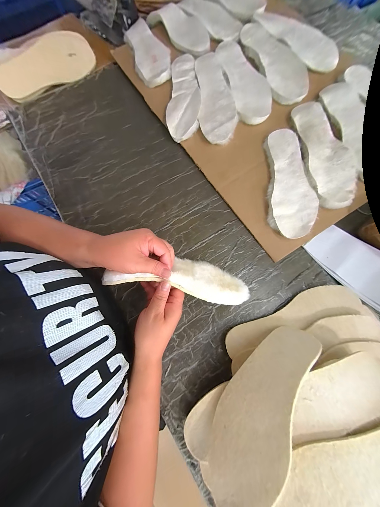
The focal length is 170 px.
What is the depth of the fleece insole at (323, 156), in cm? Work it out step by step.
Edge pixels: (311, 101), (342, 208)
Physical span: about 25.4 cm
Span in pixels = sqrt((342 - 311)^2 + (208 - 101)^2) = 111 px
Depth = focal length * physical span / span in pixels = 170 * 25.4 / 111 = 38.9 cm
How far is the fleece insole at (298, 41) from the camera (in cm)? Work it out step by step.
Edge pixels: (264, 12), (331, 71)
Physical span: about 23.9 cm
Span in pixels = sqrt((331 - 264)^2 + (71 - 12)^2) = 89 px
Depth = focal length * physical span / span in pixels = 170 * 23.9 / 89 = 45.7 cm
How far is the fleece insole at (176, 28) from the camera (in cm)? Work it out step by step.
Edge pixels: (157, 10), (208, 51)
Physical span: about 19.5 cm
Span in pixels = sqrt((208 - 157)^2 + (51 - 10)^2) = 65 px
Depth = focal length * physical span / span in pixels = 170 * 19.5 / 65 = 51.0 cm
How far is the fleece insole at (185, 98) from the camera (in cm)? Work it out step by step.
Edge pixels: (188, 54), (179, 142)
Physical span: about 24.2 cm
Span in pixels = sqrt((188 - 179)^2 + (142 - 54)^2) = 88 px
Depth = focal length * physical span / span in pixels = 170 * 24.2 / 88 = 46.8 cm
